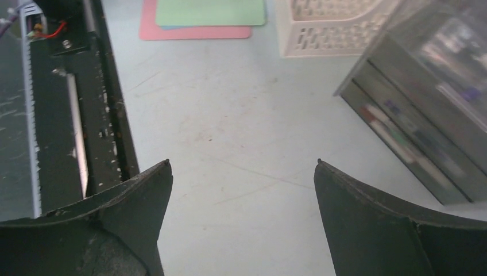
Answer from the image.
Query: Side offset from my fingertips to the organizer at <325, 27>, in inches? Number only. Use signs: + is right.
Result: 5.3
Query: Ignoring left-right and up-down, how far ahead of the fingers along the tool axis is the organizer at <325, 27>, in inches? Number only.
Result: 12.4
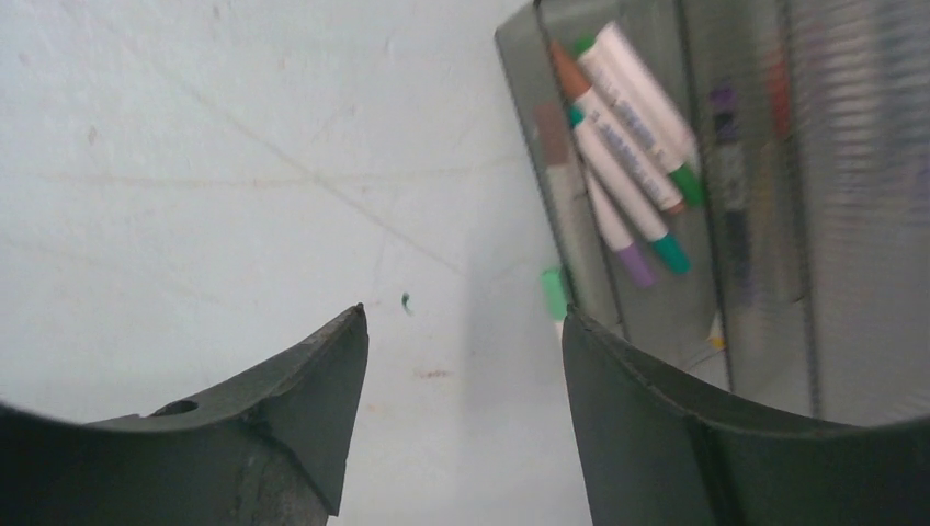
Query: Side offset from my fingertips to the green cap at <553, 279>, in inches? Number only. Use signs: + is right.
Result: 2.0
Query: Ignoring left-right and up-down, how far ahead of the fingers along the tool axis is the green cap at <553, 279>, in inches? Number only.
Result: 3.3
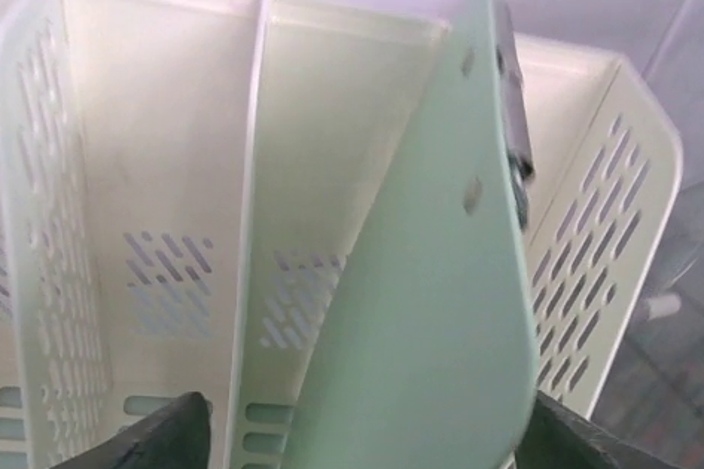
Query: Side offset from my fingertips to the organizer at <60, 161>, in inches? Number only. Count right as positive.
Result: -4.9
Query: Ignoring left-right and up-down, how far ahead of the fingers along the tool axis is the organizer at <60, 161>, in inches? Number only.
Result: 5.6
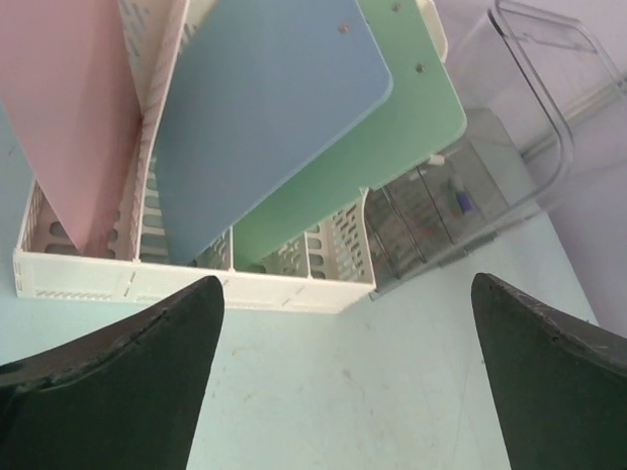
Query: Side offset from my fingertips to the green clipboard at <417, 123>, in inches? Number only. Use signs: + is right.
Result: 2.2
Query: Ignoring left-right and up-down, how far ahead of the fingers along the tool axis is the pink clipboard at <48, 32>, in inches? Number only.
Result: 7.4
